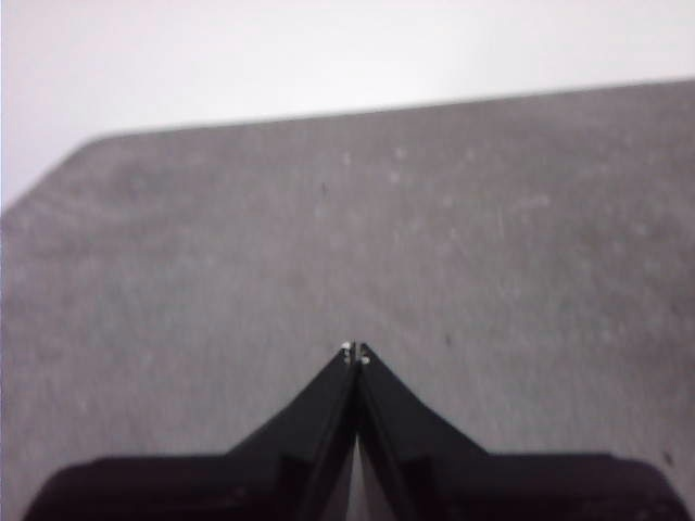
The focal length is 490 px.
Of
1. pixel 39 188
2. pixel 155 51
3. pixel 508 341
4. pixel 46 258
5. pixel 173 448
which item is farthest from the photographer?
pixel 155 51

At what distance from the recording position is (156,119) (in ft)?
2.335

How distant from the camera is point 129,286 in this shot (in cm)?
39.0

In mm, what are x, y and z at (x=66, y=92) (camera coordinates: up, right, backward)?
(232, -397, -682)

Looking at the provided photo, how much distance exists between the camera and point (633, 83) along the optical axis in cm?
75.3

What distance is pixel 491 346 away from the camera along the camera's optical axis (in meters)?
0.305

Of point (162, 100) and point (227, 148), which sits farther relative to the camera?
point (162, 100)

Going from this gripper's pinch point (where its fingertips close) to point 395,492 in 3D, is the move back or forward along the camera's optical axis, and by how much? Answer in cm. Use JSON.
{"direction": "back", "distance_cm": 4.5}

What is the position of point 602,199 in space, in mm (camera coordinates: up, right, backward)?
(57, 226, -455)

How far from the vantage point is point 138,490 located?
53 millimetres

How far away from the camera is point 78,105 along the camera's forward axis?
0.692 m

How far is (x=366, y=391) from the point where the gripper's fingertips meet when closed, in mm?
21

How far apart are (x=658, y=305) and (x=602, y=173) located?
0.219m

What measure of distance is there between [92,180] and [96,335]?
1.024 feet

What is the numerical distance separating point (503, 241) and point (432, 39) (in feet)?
1.341

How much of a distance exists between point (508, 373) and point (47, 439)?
0.259 metres

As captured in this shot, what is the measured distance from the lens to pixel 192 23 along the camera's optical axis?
652 millimetres

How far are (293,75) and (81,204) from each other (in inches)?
13.16

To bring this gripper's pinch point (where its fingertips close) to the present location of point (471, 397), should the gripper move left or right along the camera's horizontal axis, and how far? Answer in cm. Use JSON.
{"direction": "right", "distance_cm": 6.3}

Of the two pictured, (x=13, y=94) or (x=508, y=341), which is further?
(x=13, y=94)

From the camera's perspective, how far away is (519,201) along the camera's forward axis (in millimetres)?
464

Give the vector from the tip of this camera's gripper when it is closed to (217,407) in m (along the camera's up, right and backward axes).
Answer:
(-0.053, -0.079, -0.157)

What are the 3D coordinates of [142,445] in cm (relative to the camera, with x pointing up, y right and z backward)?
(-9.8, -11.3, -26.2)

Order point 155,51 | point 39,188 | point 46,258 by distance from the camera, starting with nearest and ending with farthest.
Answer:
point 46,258, point 39,188, point 155,51

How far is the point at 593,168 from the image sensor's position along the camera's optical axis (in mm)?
511

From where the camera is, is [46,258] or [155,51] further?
[155,51]

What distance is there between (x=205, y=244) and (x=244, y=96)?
35.2 centimetres
